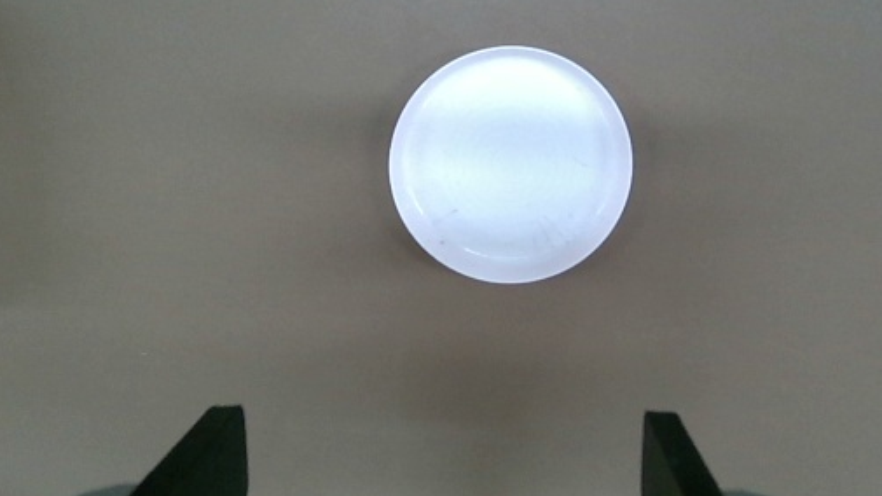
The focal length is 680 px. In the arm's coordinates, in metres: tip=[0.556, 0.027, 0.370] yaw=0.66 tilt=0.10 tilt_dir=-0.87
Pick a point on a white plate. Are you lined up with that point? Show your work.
White plate: pixel (512, 142)
Spot straight below the gripper: (474, 156)
Error right in the picture ≈ 0.030 m
Error up in the picture ≈ 0.011 m
Picture right, in the arm's axes = (cos(yaw), sin(yaw)) = (cos(0.66), sin(0.66)) = (0.790, 0.613)
Picture up, in the arm's axes = (-sin(yaw), cos(yaw)) = (-0.613, 0.790)
Move = error right × picture right + error up × picture up = 0.030 × (0.790, 0.613) + 0.011 × (-0.613, 0.790) = (0.017, 0.027) m
Target = tip + move = (0.556, 0.027) + (0.017, 0.027) = (0.573, 0.054) m
Distance to move = √(0.017² + 0.027²) = 0.032 m
Lined up (within 0.02 m)? 0.032 ≥ 0.02, so no
